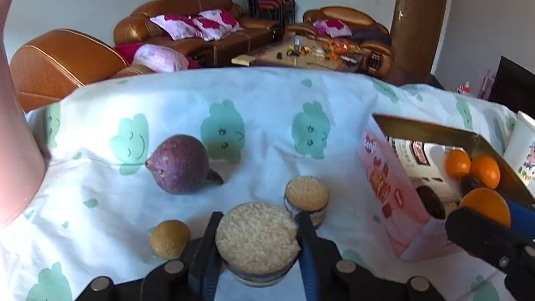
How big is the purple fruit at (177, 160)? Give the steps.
True size ≈ 4.6 cm
Opposite edges: (166, 139), (194, 191)
Size in the image = √((194 - 166)² + (191 - 139)²) = 59 px
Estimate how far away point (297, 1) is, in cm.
369.6
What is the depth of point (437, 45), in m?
3.19
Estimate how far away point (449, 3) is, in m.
2.69
